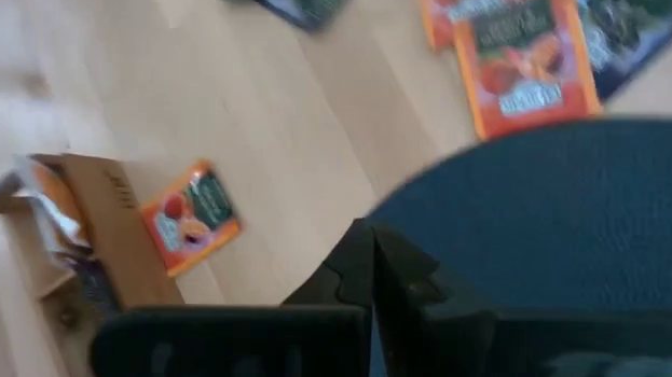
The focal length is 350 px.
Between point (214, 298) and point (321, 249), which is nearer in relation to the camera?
point (321, 249)

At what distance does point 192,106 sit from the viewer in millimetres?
278

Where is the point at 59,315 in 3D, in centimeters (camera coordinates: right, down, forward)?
(-20.6, 9.5, 25.7)

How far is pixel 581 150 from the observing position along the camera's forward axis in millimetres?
195

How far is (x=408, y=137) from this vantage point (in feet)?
0.741

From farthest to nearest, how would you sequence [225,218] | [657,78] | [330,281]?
1. [225,218]
2. [657,78]
3. [330,281]

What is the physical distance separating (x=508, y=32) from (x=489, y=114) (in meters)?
0.048

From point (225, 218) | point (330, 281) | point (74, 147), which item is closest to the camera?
point (330, 281)

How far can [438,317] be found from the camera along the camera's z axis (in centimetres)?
5.5

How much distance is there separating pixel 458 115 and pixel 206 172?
186mm

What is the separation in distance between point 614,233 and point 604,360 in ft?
0.647

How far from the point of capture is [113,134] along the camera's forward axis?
0.989ft

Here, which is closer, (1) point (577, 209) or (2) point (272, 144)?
(1) point (577, 209)

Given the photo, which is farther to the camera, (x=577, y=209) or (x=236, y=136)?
(x=236, y=136)

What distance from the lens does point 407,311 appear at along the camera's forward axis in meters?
0.065

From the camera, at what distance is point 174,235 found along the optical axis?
0.892ft

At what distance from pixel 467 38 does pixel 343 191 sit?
0.404 feet

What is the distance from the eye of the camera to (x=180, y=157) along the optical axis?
0.279 meters

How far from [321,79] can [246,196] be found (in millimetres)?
102

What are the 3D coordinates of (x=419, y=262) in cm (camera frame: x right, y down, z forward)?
(1.8, 1.6, 7.7)

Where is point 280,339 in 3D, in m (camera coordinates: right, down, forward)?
(-0.005, 0.015, 0.035)

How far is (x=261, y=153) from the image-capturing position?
0.844ft

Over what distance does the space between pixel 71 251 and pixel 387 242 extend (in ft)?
0.771
